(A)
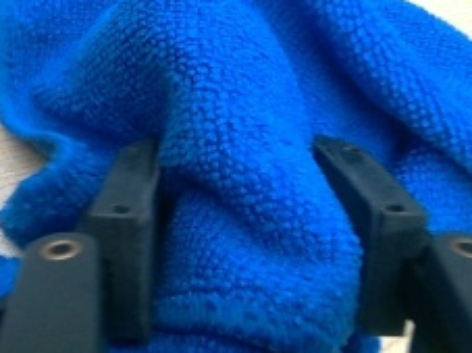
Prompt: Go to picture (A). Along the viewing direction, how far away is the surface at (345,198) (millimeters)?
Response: Approx. 84mm.

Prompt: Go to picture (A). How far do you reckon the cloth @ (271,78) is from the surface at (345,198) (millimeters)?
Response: Approx. 27mm.

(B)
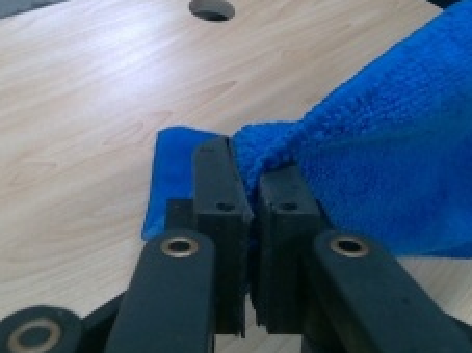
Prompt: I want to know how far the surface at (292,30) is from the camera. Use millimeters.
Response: Approx. 463mm.

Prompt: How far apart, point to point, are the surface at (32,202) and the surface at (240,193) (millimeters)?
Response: Approx. 230mm.

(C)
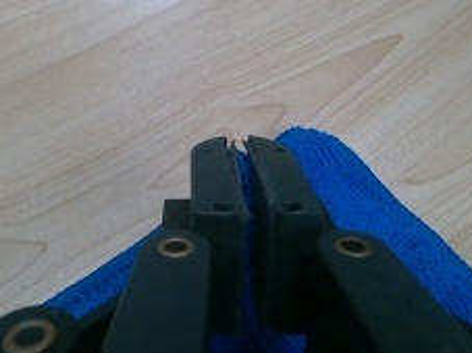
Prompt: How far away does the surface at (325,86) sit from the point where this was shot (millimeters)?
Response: Approx. 185mm.

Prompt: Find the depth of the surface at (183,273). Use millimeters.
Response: Approx. 67mm.

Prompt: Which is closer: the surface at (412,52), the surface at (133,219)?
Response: The surface at (133,219).

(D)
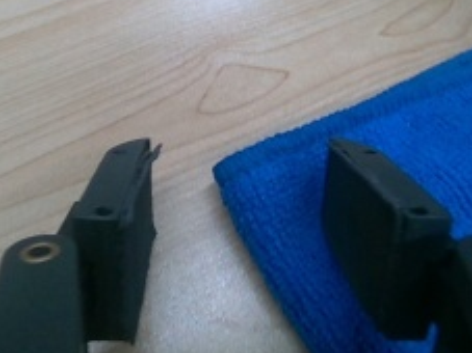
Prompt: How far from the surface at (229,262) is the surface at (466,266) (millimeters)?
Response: Approx. 55mm.

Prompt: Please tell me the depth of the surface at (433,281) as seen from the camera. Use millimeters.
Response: Approx. 74mm.

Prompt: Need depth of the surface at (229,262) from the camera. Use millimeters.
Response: Approx. 109mm.

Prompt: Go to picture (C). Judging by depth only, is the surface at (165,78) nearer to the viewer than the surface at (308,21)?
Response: Yep.

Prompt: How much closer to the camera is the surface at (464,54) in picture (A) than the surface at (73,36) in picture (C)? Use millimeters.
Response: 63mm.

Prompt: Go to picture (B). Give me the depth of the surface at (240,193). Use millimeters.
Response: Approx. 89mm.

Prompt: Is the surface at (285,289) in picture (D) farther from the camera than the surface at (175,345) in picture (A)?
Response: Yep.

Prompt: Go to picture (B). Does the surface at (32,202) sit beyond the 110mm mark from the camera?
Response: Yep.

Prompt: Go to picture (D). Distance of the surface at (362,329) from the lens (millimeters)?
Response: Approx. 87mm.

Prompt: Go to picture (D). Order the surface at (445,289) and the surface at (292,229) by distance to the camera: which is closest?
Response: The surface at (445,289).

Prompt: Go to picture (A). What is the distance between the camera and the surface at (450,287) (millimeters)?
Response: Approx. 64mm.

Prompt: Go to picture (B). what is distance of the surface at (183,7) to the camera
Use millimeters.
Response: Approx. 458mm.

